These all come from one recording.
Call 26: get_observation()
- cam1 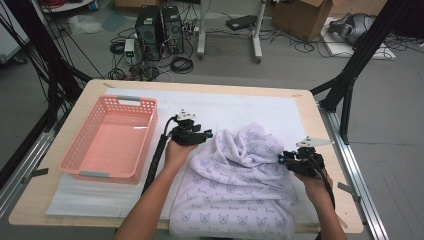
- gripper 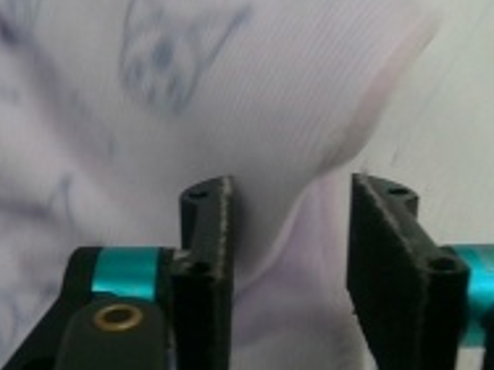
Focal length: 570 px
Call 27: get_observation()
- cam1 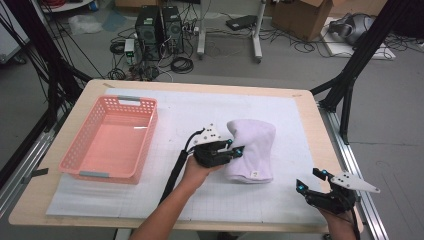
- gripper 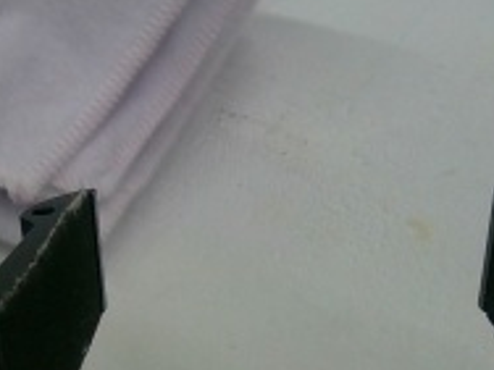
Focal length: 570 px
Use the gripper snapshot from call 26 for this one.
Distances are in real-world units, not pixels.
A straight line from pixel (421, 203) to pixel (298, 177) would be 5.2 centimetres long.
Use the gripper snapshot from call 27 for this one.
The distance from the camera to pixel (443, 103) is 24.8 centimetres.
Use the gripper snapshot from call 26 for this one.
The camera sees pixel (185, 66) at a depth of 12.6 centimetres.
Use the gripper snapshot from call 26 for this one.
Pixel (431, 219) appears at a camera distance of 15.1 centimetres.
